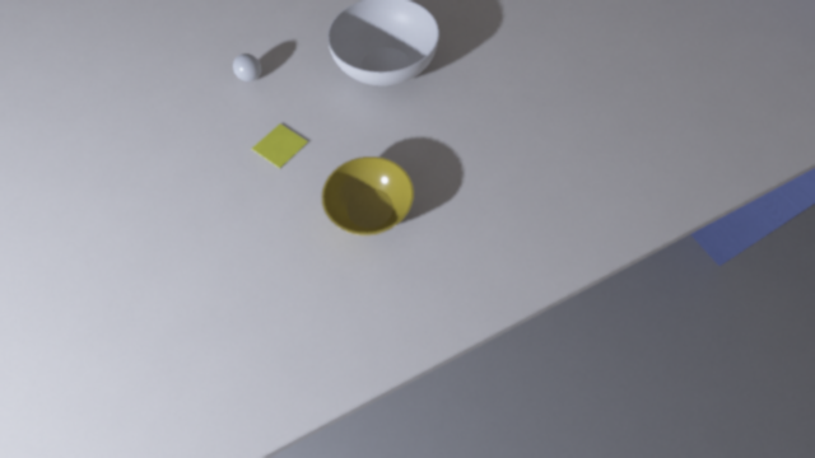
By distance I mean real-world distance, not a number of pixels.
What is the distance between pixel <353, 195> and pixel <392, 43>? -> 28.4 centimeters.
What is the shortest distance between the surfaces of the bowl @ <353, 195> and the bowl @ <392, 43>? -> 12.4 centimeters.
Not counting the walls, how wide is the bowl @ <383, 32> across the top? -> 15.6 centimeters.
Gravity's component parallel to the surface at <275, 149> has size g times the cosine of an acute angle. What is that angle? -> 90 degrees.
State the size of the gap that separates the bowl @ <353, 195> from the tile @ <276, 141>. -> 8.9 centimeters.
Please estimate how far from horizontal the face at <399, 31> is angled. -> 41 degrees.
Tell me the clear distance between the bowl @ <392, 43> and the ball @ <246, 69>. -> 11.0 centimeters.
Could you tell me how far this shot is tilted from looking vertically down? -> 28 degrees.
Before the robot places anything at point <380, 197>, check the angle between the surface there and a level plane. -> 2 degrees.
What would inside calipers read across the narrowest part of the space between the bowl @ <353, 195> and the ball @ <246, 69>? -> 22.8 centimeters.
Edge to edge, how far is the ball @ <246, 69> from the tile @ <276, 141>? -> 9.0 centimeters.
